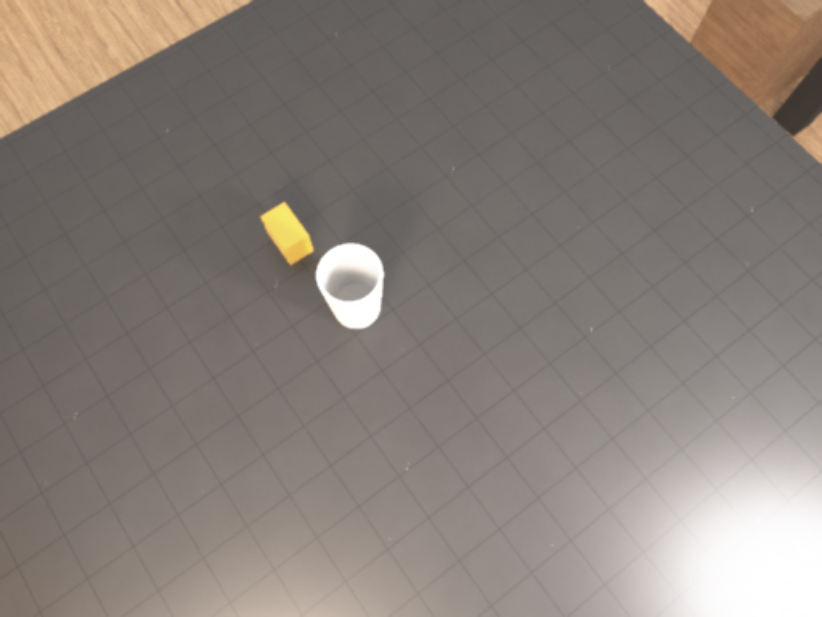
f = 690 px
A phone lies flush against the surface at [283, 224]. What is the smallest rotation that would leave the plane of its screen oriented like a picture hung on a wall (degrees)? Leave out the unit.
90
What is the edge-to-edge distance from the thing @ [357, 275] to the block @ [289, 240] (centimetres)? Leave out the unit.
5.5
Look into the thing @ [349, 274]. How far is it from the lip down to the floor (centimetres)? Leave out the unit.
8.0
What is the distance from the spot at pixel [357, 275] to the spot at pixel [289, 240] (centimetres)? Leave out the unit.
8.1
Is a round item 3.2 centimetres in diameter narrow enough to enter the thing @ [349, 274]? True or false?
True.
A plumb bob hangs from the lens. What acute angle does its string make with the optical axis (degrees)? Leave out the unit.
20
